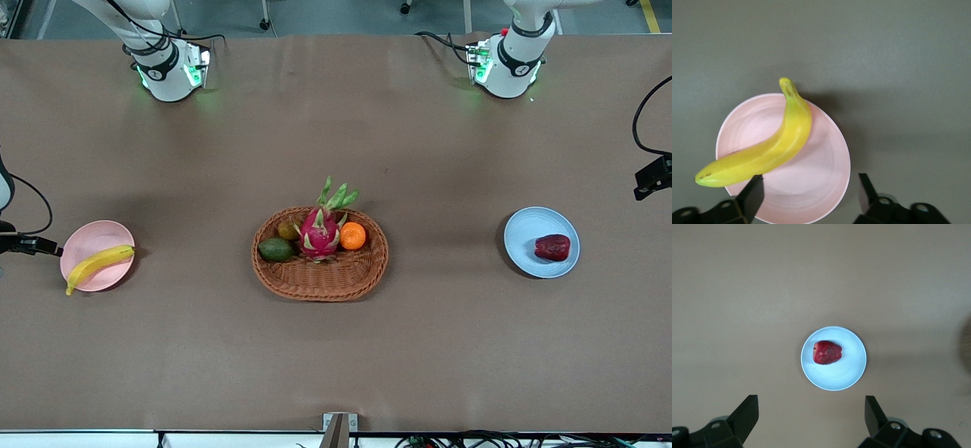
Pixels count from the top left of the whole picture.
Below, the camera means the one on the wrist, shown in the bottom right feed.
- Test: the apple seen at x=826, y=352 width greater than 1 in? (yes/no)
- yes
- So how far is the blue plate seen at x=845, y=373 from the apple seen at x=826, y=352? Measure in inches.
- about 4.2 in
